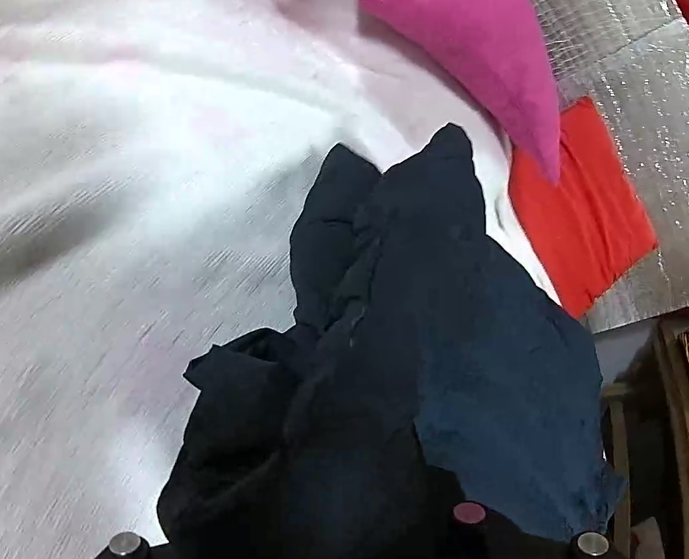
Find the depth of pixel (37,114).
~4.5 inches
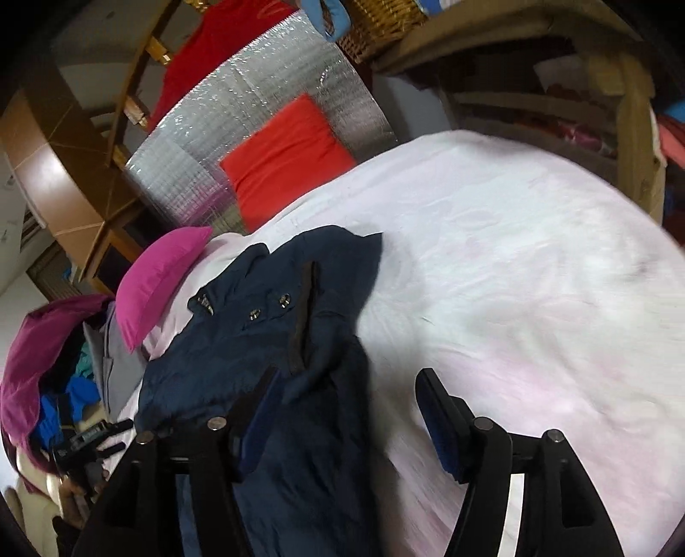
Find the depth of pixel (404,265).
~10.5 inches
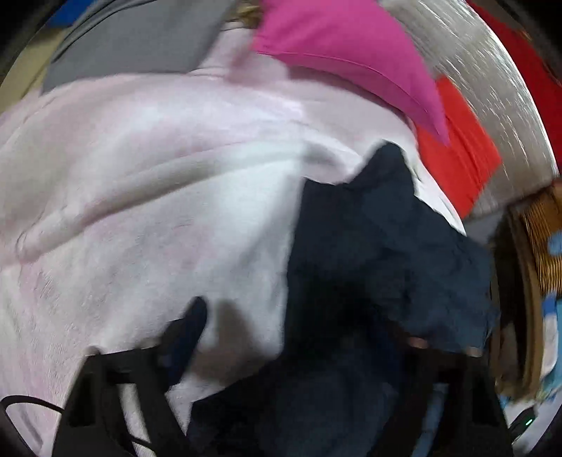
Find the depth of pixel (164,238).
~4.4 inches
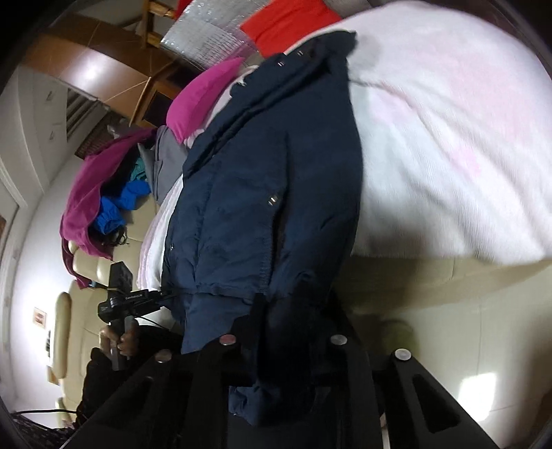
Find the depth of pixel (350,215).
~5.6 inches
